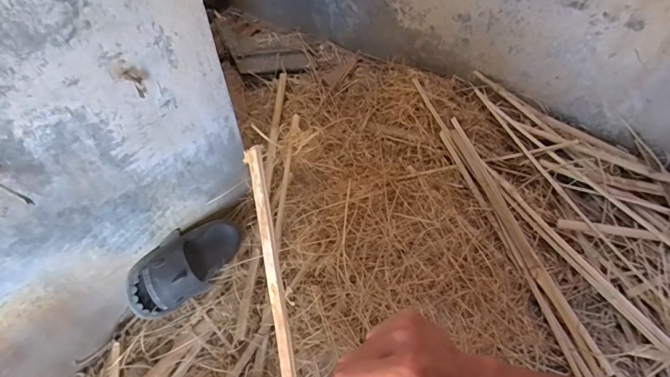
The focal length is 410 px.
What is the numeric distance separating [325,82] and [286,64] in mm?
180

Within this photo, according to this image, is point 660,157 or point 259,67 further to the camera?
point 259,67

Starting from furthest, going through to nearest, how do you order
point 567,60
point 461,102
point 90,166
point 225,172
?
point 461,102 > point 567,60 > point 225,172 > point 90,166

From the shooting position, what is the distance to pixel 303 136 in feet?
3.37

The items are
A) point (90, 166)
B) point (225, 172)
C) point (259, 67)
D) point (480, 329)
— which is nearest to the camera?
point (90, 166)

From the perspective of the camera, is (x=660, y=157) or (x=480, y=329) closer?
(x=480, y=329)

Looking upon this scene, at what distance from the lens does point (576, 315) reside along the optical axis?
0.94m

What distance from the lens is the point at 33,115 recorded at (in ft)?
1.89

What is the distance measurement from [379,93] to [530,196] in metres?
0.54

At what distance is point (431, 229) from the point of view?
1008mm

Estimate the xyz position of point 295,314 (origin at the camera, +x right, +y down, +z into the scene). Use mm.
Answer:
(-87, 282, 925)

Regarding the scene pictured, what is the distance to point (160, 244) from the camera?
924 mm

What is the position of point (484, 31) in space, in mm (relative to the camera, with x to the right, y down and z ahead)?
(437, -459, 1204)

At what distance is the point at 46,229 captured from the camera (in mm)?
673

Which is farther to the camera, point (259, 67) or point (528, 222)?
point (259, 67)

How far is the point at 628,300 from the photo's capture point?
927 millimetres

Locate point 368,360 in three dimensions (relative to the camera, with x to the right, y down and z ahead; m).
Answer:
(0.026, 0.133, 0.319)

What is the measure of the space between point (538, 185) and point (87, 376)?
117.2 cm

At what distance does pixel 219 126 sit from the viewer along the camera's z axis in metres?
0.92

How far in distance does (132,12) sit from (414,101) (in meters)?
0.84

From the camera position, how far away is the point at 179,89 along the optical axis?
2.553 ft

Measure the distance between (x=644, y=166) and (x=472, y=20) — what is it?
60.9 centimetres

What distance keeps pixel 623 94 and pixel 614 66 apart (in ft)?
0.29
